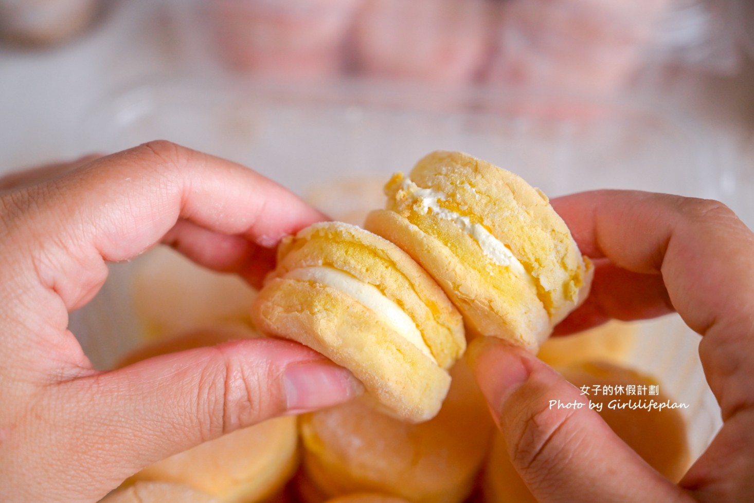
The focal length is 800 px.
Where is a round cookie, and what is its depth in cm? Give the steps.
Location: (487, 244)
Edges: (396, 174), (569, 312)
Apparent span = √((569 − 396)² + (312 − 174)²) = 221 px
Physical span ≈ 4.6 cm
Depth = focal length × physical span / apparent span = 800 × 4.6 / 221 = 16.7 cm
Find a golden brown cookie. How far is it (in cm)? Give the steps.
Location: (365, 314)
Edges: (279, 247), (449, 380)
Apparent span = √((449 − 279)² + (380 − 247)²) = 216 px
Physical span ≈ 4.5 cm
Depth = focal length × physical span / apparent span = 800 × 4.5 / 216 = 16.7 cm
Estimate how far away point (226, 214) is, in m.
0.196
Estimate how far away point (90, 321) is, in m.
0.246
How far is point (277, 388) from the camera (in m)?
0.172
